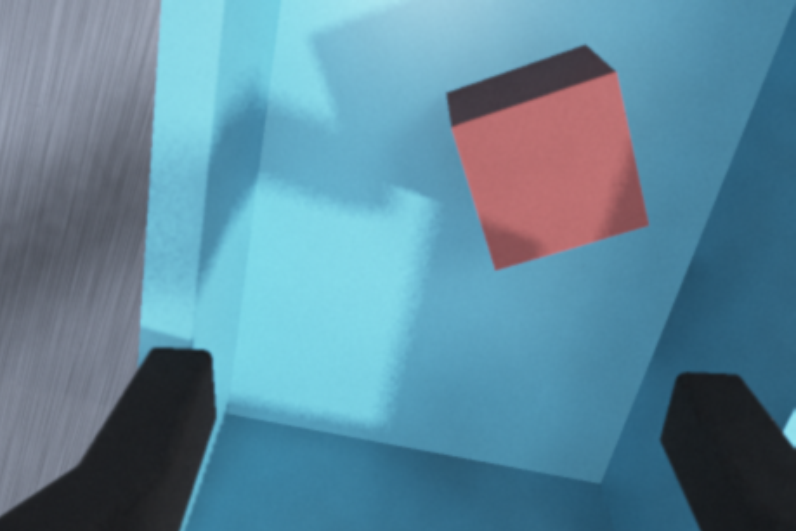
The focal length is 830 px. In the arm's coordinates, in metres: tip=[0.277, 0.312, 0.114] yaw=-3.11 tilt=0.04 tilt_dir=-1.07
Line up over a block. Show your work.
Block: pixel (548, 157)
Spot straight below the gripper: (432, 258)
Gap right in the image ~ 0.016 m
Gap up in the image ~ 0.031 m
Image right, in the arm's axes = (cos(yaw), sin(yaw)) = (cos(-3.11), sin(-3.11)) = (-1.000, -0.032)
Image up, in the arm's axes = (-sin(yaw), cos(yaw)) = (0.032, -1.000)
Move = gap right * image right + gap up * image up = 0.016 * (-1.000, -0.032) + 0.031 * (0.032, -1.000) = (-0.015, -0.032) m
Target = tip + move = (0.277, 0.312) + (-0.015, -0.032) = (0.262, 0.280) m
Length of the move = sqrt((-0.015)**2 + (-0.032)**2) = 0.035 m
Lined up already (within 0.02 m)? 0.035 >= 0.02, so no
